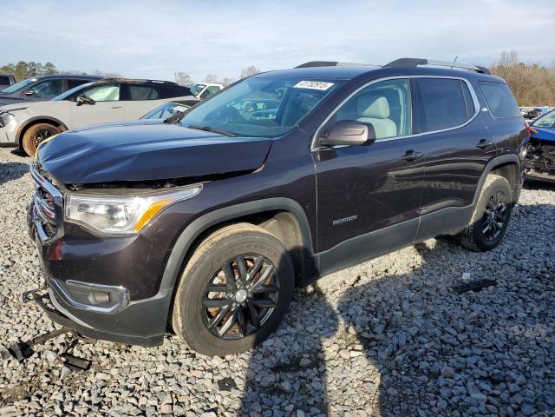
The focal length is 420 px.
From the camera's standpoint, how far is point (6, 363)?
104 inches

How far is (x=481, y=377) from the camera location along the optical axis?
267 centimetres

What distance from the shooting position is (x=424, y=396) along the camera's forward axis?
8.25ft

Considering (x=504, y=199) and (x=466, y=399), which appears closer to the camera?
(x=466, y=399)

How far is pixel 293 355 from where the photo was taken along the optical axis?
9.34 ft

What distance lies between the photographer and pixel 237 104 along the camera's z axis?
3617mm

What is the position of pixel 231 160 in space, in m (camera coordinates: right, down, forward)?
(-0.27, -0.28, 2.49)

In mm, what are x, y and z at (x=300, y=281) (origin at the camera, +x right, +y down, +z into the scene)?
(166, 528, 3027)

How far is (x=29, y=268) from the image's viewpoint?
3.95m

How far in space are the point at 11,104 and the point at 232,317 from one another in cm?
910

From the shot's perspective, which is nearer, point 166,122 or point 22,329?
point 22,329

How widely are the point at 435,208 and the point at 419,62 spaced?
1.33 meters

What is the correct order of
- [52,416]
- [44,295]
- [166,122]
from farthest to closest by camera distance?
1. [166,122]
2. [44,295]
3. [52,416]

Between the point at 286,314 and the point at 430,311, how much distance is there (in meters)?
1.19

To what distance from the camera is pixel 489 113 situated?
4273mm

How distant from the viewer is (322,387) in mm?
2574

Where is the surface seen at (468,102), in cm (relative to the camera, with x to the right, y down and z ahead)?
(187, -104, 411)

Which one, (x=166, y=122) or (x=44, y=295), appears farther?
(x=166, y=122)

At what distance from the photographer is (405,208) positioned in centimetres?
349

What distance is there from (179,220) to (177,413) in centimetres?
107

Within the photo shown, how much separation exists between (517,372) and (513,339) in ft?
1.36

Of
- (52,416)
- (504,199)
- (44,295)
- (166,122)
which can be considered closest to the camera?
(52,416)

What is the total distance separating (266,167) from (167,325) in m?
1.20
